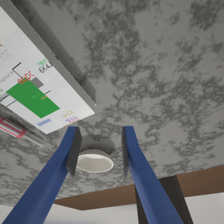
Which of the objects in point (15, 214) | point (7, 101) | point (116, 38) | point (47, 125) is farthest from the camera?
point (47, 125)

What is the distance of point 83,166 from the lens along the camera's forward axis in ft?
1.33

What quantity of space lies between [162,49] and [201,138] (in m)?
0.28

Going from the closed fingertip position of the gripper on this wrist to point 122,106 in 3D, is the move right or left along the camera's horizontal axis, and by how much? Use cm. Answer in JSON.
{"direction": "right", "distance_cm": 3.2}

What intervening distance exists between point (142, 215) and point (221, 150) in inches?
49.40

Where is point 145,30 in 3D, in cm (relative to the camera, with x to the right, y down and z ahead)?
(4.8, -11.5, 16.9)

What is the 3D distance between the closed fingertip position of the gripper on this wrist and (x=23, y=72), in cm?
16.7

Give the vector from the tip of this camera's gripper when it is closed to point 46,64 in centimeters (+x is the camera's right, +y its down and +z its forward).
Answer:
(-8.7, -9.0, 6.2)

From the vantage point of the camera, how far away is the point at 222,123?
0.29 metres

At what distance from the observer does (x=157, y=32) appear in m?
0.17

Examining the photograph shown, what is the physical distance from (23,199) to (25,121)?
289mm

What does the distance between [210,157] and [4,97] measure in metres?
0.58

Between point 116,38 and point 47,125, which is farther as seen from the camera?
point 47,125

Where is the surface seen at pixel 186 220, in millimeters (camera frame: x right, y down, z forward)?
(631, 919, 1017)

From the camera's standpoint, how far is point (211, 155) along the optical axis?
393 mm

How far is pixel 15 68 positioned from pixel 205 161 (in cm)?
57.7

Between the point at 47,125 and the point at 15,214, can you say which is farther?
the point at 47,125

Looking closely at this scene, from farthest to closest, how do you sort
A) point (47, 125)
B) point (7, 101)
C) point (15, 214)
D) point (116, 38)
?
point (47, 125), point (7, 101), point (116, 38), point (15, 214)

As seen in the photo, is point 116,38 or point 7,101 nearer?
point 116,38

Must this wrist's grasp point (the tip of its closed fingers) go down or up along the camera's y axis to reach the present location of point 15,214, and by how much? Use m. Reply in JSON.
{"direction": "down", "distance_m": 0.033}

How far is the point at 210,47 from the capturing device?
182 mm

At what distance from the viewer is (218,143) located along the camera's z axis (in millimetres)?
348

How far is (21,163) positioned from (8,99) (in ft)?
1.16

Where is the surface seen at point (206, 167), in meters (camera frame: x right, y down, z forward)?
(0.352, 0.207, 0.449)

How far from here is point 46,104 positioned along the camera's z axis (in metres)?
0.23

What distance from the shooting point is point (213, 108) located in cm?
26.2

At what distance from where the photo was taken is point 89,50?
0.19 metres
